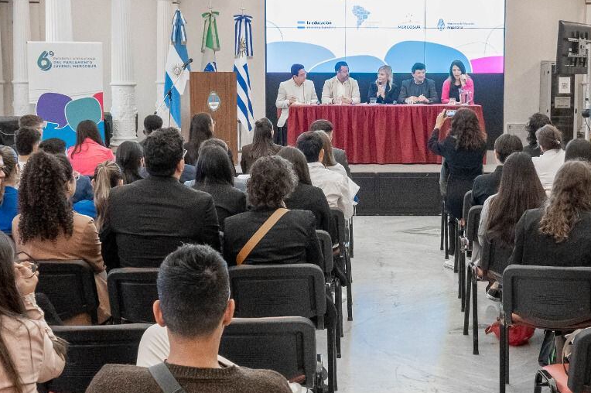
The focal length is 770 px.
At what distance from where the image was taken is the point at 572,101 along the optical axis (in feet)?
45.0

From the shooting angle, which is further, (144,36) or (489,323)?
(144,36)

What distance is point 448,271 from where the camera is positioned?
249 inches

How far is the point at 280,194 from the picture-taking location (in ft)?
12.1

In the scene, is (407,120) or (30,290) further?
(407,120)

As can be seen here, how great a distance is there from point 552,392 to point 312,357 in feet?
2.85

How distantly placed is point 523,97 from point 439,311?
1130 cm

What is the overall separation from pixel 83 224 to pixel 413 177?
581cm

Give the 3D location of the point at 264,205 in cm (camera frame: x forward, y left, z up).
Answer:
(372, 14, -4)

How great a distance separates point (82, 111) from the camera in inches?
341

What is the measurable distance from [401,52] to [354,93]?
4.35ft

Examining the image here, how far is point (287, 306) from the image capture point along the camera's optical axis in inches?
136

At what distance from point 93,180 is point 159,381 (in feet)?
11.2

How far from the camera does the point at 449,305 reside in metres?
5.39

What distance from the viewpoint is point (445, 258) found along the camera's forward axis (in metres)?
6.70

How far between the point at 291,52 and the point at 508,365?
882cm

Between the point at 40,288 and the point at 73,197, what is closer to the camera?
the point at 40,288

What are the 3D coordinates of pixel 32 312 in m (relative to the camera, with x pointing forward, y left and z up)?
(2.33, 0.75, -0.33)

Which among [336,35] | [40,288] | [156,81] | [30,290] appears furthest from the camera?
[156,81]

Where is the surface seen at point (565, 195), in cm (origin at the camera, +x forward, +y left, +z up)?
(353, -127, 0)

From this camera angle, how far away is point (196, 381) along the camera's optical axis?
5.36 ft

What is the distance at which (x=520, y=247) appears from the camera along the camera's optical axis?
3.66 metres

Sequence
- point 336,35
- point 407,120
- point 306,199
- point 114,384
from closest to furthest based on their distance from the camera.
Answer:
point 114,384, point 306,199, point 407,120, point 336,35
